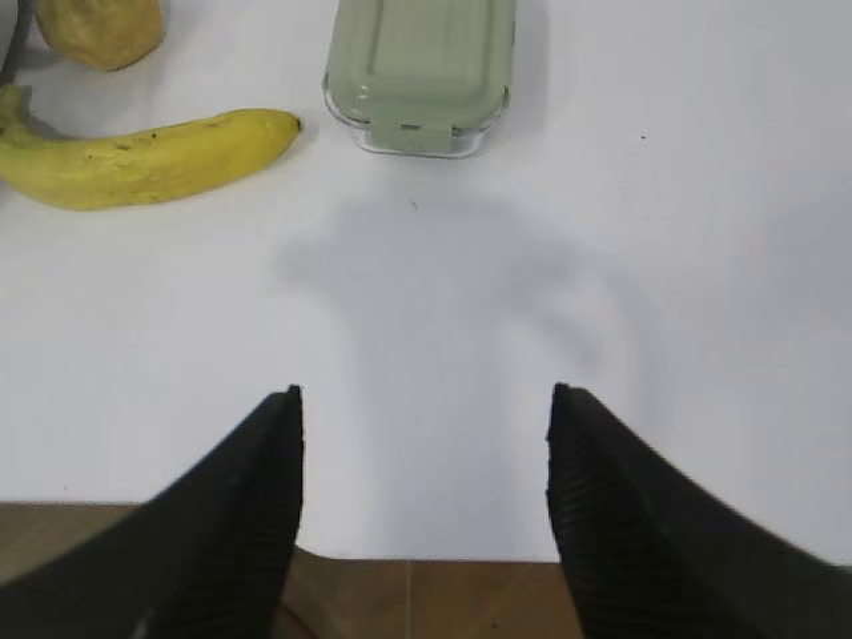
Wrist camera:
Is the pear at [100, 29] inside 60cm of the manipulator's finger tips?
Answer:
Yep.
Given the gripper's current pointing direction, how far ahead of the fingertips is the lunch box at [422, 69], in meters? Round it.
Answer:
The lunch box at [422, 69] is 0.28m ahead.
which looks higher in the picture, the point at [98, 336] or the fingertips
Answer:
The point at [98, 336] is higher in the picture.
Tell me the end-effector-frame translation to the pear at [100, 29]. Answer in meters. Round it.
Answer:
Go 0.19m left, 0.05m up and 0.34m forward.
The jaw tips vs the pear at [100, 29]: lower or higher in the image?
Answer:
In the image, the jaw tips appear lower than the pear at [100, 29].
